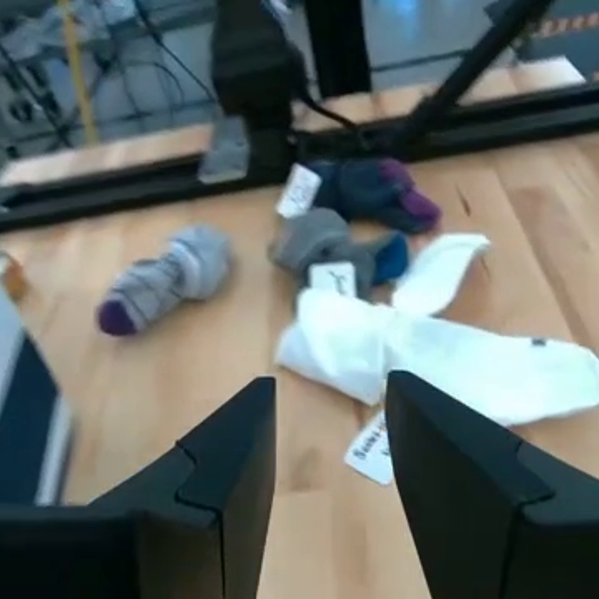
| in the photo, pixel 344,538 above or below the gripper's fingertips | Below. |
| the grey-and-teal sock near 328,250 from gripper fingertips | 13.3 inches. |
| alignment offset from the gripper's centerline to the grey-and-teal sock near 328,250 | Right by 0.8 inches; down by 2.1 inches. |
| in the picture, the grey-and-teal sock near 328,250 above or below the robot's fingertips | Above. |
